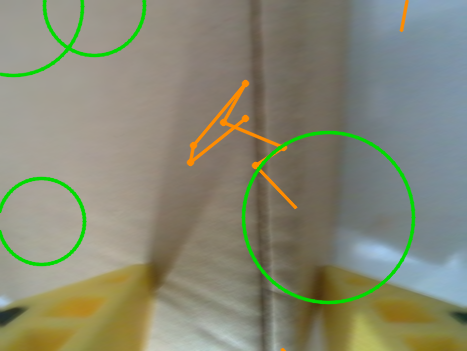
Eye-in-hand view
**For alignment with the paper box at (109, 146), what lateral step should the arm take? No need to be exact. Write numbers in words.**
Left four centimetres

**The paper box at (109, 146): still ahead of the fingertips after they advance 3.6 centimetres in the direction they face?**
No

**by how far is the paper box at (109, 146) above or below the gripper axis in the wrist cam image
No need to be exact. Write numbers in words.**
Up four centimetres

